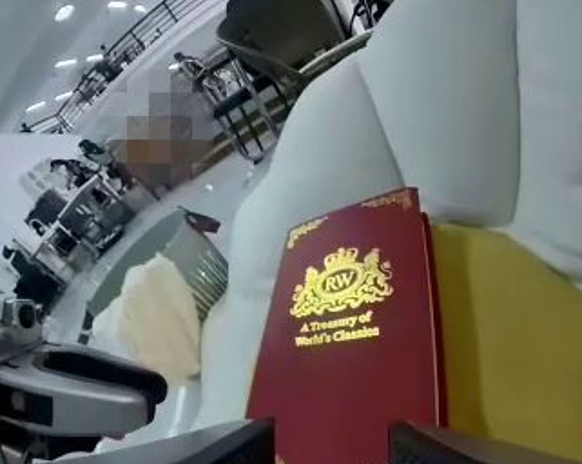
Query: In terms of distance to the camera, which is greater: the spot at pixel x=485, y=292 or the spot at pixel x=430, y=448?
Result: spot at pixel x=485, y=292
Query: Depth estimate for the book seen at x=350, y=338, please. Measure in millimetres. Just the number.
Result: 198
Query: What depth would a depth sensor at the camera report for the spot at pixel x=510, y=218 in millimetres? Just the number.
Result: 225
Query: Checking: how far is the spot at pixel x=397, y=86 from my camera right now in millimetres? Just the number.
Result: 309
